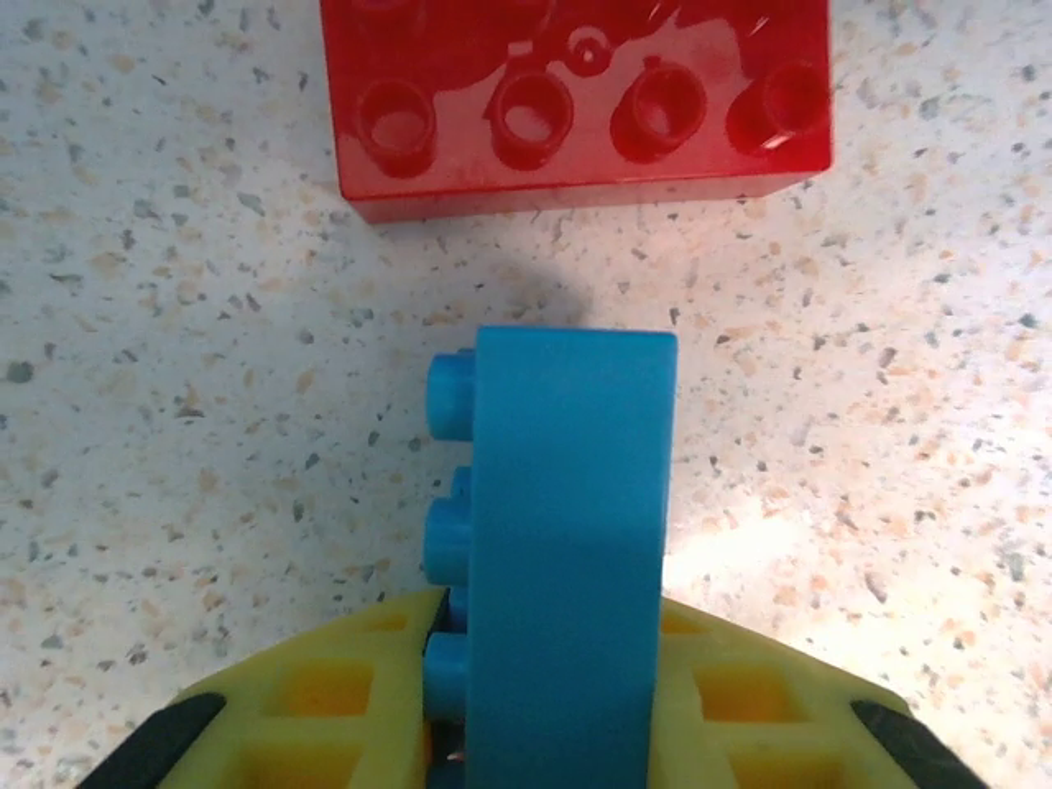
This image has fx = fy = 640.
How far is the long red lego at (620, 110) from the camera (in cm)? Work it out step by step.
True span ≈ 6.2 cm
Edge pixels: (332, 110), (830, 110)
Span in the image = 830 − 332 = 498 px
Distance = focal length × true span / span in the image = 640 × 6.2 / 498 = 8.0 cm
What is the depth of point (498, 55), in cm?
7.6
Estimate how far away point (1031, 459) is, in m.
0.111
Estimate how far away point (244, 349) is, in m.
0.096
